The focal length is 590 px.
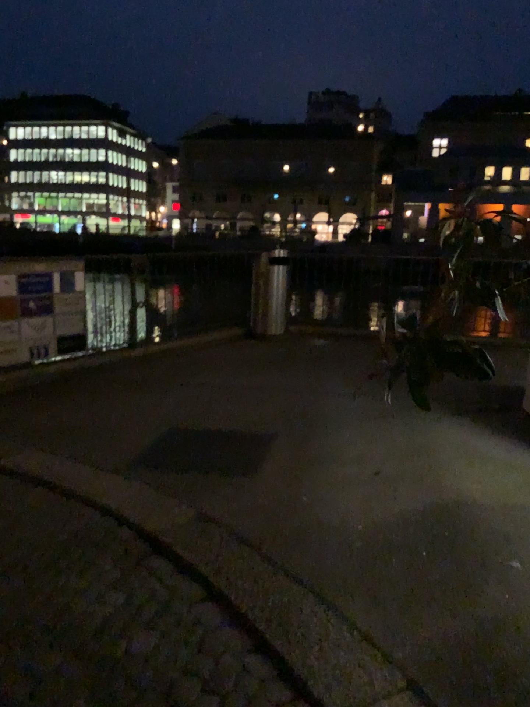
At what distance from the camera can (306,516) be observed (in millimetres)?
2980

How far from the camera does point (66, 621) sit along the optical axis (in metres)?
2.16

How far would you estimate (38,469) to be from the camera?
3586mm

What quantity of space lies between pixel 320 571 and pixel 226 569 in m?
0.40

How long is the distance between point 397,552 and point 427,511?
0.47m

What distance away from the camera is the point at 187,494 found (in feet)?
10.6

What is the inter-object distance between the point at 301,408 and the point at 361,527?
200cm

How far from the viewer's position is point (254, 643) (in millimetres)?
2066

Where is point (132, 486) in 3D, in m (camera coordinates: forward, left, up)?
(3.36, 0.75, -0.80)

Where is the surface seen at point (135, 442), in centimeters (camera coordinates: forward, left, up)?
(404, 88, -66)

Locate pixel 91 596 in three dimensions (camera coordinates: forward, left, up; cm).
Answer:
(232, 68, -99)

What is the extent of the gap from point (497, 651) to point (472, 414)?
272cm

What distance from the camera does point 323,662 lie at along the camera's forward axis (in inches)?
76.9

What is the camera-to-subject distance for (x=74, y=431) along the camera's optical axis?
4.25m

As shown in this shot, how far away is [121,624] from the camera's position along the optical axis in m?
2.16

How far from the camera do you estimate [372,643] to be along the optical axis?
6.68 ft

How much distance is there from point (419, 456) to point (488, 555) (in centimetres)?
120
